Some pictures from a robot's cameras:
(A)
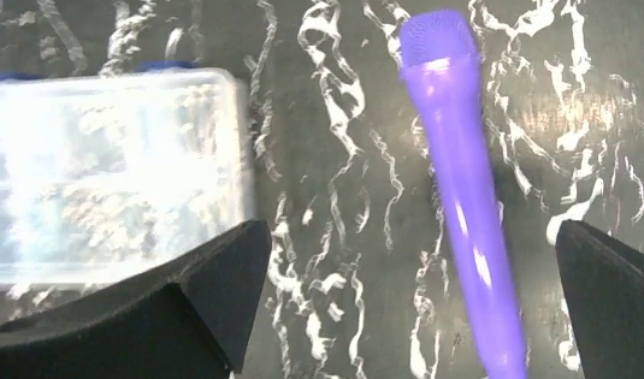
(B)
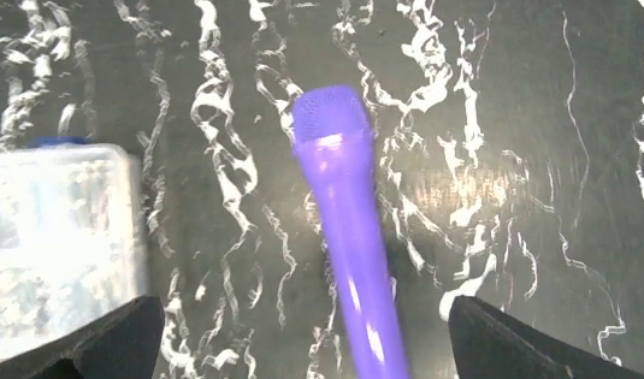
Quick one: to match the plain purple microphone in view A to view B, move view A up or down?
down
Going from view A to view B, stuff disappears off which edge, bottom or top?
bottom
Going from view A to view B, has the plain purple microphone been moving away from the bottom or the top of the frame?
the top
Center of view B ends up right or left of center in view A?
right
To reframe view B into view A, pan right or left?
left
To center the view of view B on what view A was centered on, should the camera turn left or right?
left
